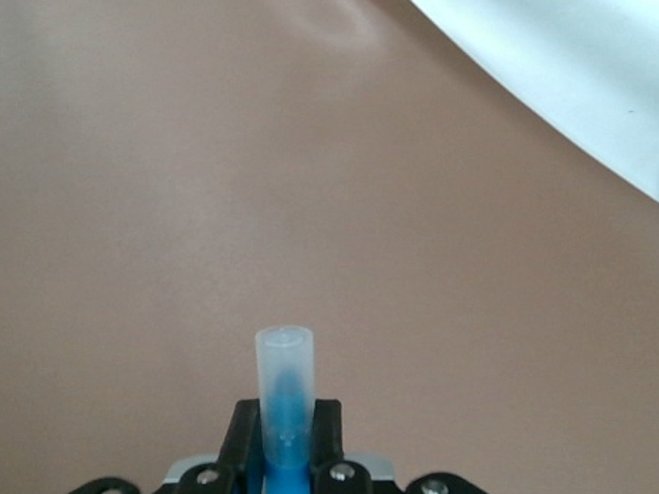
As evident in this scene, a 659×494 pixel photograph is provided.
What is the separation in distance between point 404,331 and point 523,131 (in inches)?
8.97

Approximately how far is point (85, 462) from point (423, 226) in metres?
0.290

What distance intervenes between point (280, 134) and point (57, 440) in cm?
31.0

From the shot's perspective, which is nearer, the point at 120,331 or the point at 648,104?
the point at 120,331

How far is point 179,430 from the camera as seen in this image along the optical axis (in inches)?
14.07

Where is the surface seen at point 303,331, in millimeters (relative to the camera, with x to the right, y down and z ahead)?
(-7, 24, 154)

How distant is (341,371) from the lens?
372 mm

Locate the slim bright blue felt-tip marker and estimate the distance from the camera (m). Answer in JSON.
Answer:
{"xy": [284, 435], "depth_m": 0.147}

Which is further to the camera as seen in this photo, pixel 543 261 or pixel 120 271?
pixel 120 271

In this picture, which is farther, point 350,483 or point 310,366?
point 310,366

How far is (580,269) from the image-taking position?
1.317 ft

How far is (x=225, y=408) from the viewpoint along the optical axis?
0.364 m

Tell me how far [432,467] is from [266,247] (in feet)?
0.665

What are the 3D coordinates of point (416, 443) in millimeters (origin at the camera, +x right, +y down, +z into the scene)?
(54, 121, 340)

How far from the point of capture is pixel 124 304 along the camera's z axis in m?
0.418

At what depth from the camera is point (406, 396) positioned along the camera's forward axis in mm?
358

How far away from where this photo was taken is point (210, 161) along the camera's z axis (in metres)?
0.502

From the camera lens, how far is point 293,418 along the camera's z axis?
0.147 meters
